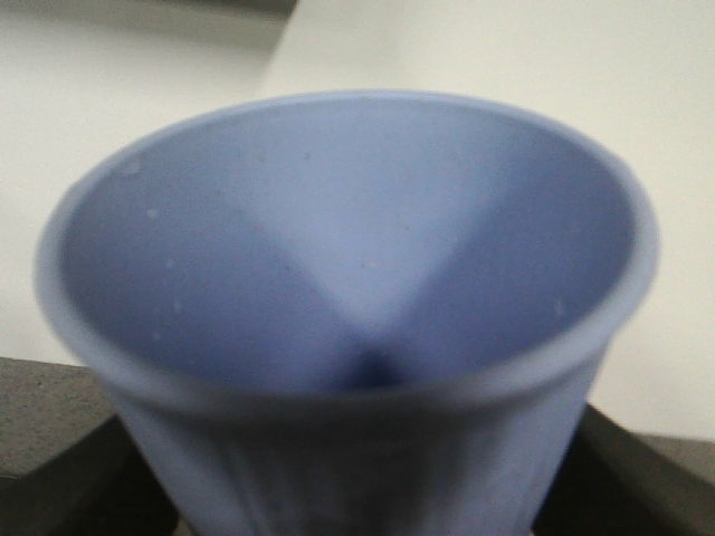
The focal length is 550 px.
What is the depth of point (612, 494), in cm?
7.7
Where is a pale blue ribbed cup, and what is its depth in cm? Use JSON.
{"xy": [345, 324], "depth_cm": 13.6}
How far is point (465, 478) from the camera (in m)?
0.062
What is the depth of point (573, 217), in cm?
9.3
